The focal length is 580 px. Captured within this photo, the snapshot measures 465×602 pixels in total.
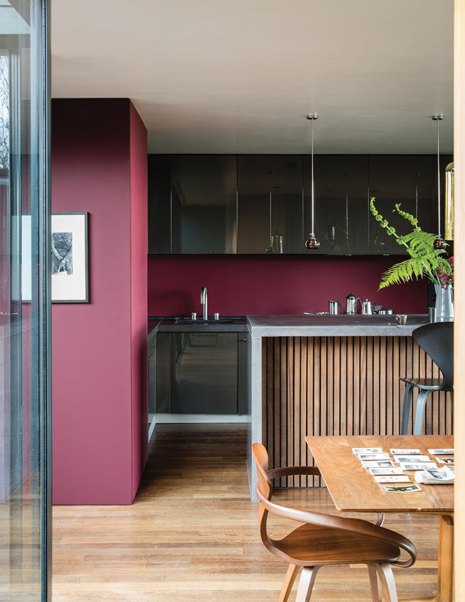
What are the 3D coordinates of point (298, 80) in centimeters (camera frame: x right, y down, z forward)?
(40, -132, 351)

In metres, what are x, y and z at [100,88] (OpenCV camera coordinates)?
(-0.81, -1.30, 3.58)

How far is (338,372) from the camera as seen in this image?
4.01 metres

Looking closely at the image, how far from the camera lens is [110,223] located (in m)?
3.76

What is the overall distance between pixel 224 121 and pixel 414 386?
240 cm

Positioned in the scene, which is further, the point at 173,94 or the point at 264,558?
the point at 173,94

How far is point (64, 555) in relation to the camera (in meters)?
3.04

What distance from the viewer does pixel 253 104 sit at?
13.2ft

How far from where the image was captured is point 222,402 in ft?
18.1

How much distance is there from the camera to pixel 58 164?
3717 millimetres

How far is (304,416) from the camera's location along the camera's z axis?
13.1 ft

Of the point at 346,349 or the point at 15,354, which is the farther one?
the point at 346,349

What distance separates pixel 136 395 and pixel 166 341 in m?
1.53

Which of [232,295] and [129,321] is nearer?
[129,321]

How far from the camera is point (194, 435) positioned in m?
5.28

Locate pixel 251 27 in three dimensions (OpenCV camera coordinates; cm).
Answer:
(9, -128, 273)

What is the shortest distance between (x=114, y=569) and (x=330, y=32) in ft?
9.26

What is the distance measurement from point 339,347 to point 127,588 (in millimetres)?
2045

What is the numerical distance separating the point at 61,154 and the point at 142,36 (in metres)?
1.16

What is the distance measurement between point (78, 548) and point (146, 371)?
1540mm

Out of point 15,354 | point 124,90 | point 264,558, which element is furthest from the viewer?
point 124,90

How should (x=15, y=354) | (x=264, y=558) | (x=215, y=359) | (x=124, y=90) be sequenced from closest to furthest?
(x=15, y=354)
(x=264, y=558)
(x=124, y=90)
(x=215, y=359)

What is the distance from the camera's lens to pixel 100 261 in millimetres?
3770
